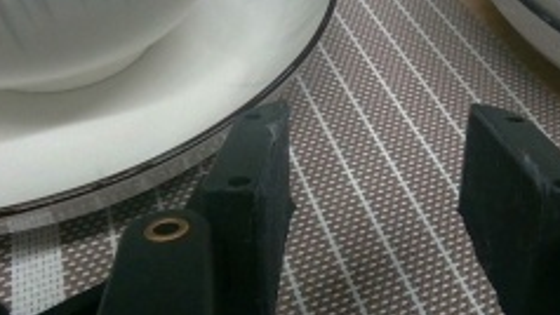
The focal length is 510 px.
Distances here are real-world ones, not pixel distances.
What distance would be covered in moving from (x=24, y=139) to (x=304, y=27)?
83mm

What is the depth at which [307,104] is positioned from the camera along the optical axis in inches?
6.28

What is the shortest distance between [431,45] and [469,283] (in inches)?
3.54

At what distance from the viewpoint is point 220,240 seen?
7.4cm

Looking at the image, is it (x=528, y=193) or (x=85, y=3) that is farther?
(x=85, y=3)

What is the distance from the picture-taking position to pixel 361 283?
0.123 metres

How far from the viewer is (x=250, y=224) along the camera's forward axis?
0.239 ft

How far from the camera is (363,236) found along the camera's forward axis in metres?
0.131

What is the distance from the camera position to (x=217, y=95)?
153 mm

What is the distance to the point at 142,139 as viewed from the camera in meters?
0.142

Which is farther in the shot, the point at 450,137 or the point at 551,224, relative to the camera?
the point at 450,137

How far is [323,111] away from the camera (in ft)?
0.517

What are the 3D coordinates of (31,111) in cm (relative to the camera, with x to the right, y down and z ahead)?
(-7.0, -1.3, 15.1)

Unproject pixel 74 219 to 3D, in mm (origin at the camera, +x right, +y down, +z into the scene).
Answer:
(-52, 16, 136)

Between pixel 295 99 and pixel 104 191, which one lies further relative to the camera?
pixel 295 99

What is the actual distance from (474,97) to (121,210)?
0.366 feet

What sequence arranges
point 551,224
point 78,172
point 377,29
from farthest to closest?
point 377,29 → point 78,172 → point 551,224

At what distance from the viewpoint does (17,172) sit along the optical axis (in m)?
0.135

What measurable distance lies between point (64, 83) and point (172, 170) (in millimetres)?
56

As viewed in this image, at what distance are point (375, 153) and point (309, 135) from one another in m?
0.020

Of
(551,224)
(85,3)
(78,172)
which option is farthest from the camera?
(78,172)

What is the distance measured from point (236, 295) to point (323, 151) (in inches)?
3.02

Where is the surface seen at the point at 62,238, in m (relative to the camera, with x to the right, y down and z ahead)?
(-0.053, 0.020, 0.133)
